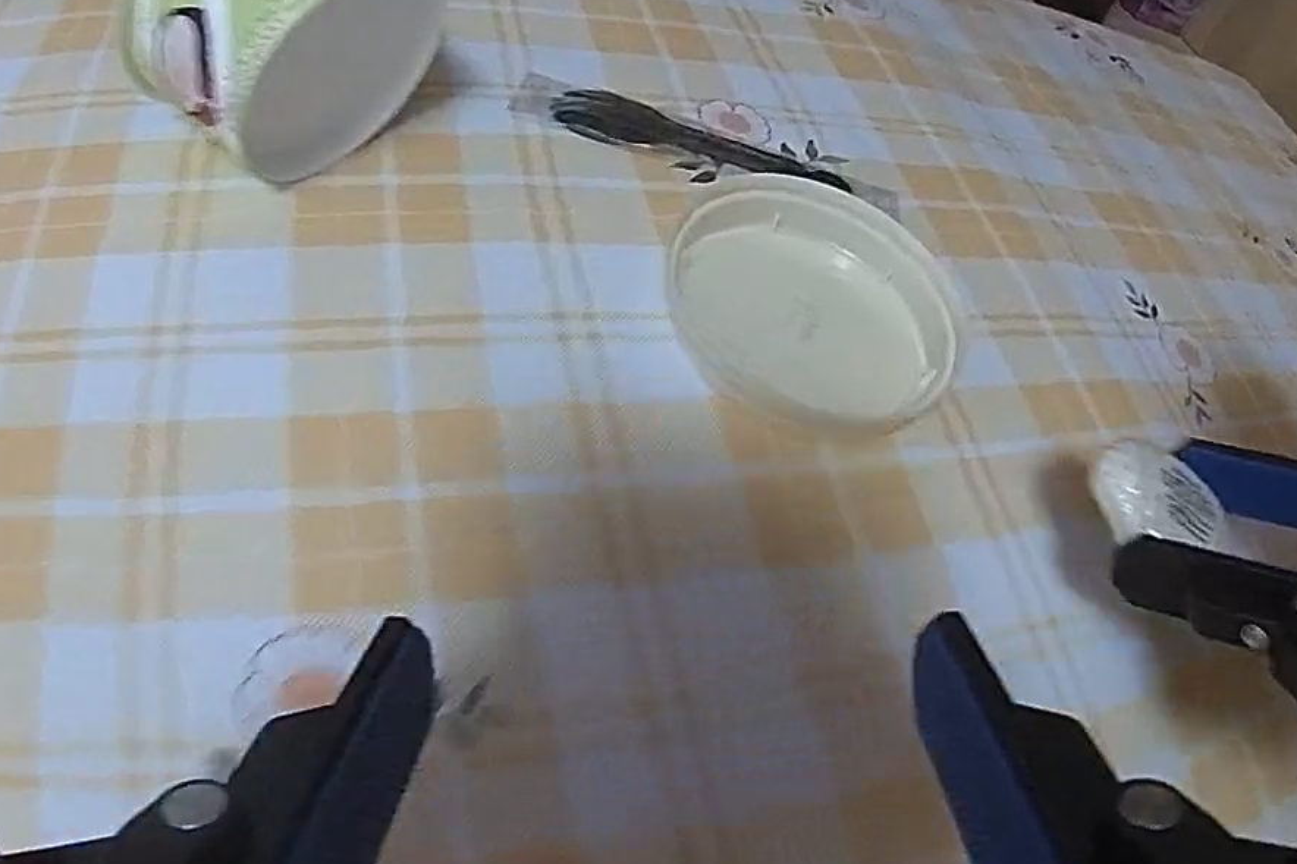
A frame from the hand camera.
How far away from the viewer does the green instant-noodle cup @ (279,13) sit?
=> about 18.4 cm
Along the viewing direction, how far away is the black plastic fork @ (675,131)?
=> about 29.1 cm
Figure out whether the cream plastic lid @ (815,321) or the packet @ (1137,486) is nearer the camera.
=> the packet
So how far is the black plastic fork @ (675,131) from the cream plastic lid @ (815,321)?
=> about 8.4 cm
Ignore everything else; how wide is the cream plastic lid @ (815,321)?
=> about 9.1 cm
